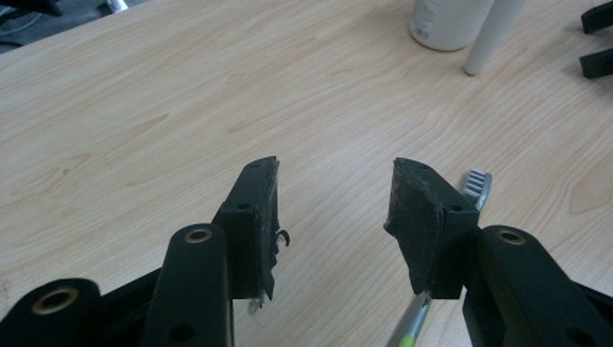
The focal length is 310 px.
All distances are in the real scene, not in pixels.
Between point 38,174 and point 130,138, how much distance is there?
0.244 feet

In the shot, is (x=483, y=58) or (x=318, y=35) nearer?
(x=483, y=58)

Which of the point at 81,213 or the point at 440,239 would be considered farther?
the point at 81,213

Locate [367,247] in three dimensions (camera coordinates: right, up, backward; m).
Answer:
(0.042, -0.051, -0.216)

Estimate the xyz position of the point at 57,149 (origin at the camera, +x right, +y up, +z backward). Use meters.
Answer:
(-0.213, 0.021, -0.265)

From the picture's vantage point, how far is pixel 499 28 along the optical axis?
0.26m

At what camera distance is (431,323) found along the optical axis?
7.47 inches

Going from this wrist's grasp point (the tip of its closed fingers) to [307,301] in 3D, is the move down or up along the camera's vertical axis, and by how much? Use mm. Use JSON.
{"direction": "down", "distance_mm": 73}

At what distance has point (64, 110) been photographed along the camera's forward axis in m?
0.29

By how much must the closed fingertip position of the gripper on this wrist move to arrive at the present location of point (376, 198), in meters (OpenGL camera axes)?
(0.043, -0.011, -0.123)

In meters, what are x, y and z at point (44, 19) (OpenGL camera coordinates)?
(-1.135, 0.668, -1.348)

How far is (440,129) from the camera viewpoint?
27.2 centimetres

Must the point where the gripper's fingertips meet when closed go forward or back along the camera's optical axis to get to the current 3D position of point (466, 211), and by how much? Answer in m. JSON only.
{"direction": "back", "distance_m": 0.038}

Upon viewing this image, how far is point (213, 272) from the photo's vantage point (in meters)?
0.06

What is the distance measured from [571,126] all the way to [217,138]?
308 mm

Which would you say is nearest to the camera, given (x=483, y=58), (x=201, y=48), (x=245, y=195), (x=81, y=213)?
(x=245, y=195)

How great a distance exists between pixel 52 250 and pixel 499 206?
12.70 inches

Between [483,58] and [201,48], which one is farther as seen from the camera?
[201,48]

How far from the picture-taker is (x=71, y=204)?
23.7 centimetres

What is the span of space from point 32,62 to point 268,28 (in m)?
0.25

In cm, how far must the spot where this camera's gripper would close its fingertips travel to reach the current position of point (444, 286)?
4.7

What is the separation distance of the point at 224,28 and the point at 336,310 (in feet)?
1.04

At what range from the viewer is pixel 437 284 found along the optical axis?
8.0 centimetres

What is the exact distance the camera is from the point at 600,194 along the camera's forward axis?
0.23 metres

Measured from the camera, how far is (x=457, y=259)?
0.256 ft

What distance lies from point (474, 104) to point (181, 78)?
0.28 meters

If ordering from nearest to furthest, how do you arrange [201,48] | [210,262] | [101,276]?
[210,262]
[101,276]
[201,48]
